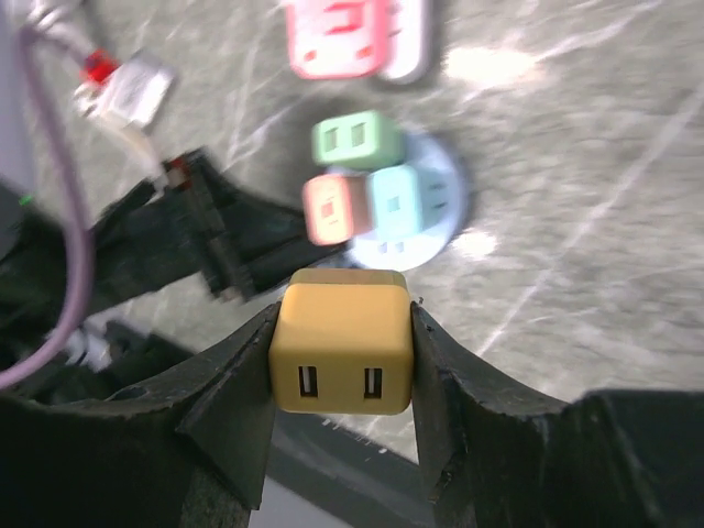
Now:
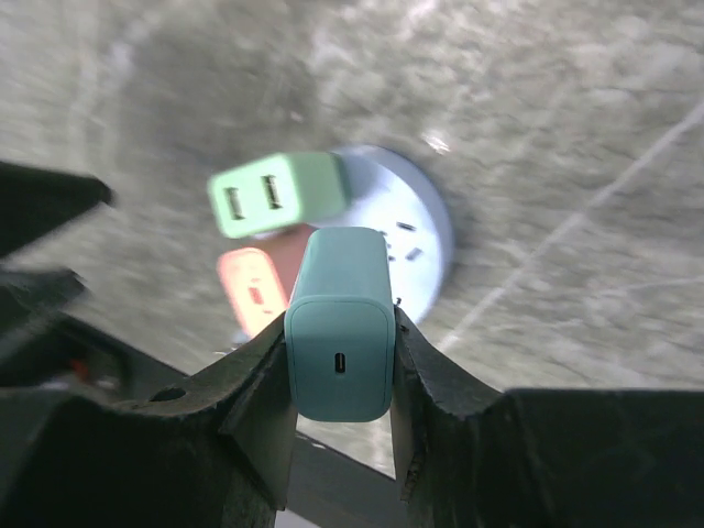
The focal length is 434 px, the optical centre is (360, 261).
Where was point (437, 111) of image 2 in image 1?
[481, 159]
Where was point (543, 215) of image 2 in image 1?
[560, 226]
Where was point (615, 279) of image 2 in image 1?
[618, 272]
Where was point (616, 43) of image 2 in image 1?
[596, 110]
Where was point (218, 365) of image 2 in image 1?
on the gripper
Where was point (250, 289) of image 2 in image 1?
moved
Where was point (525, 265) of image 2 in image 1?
[550, 266]
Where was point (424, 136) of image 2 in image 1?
[472, 177]
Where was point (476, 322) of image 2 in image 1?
[516, 317]
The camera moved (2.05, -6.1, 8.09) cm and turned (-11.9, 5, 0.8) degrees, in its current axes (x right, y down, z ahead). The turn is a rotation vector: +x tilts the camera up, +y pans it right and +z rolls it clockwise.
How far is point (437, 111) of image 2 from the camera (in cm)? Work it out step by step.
Match in image 1: (481, 159)
Lens distortion: small
Without the rotation = (481, 159) rotated by (11.9, -5, -0.8) degrees = (446, 59)
Shift in y = 59 - 111 = -52 px
Pixels from centre = 59 - 261 = -202 px
Depth = (focal length · move down - pixels from centre · move ahead) / shift = (434 · (-6.1) - (-202) · 8.09) / (-52) = (-2647.4 - (-1634.18)) / (-52) = -1013.22 / (-52) = 19.5 cm
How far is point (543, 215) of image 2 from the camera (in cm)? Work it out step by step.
Match in image 1: (560, 226)
Lens distortion: small
Without the rotation = (560, 226) rotated by (11.9, -5, -0.8) degrees = (521, 133)
Shift in y = 133 - 215 = -82 px
Pixels from centre = 133 - 261 = -128 px
Depth = (focal length · move down - pixels from centre · move ahead) / shift = (434 · (-6.1) - (-128) · 8.09) / (-82) = (-2647.4 - (-1035.52)) / (-82) = -1611.88 / (-82) = 19.7 cm
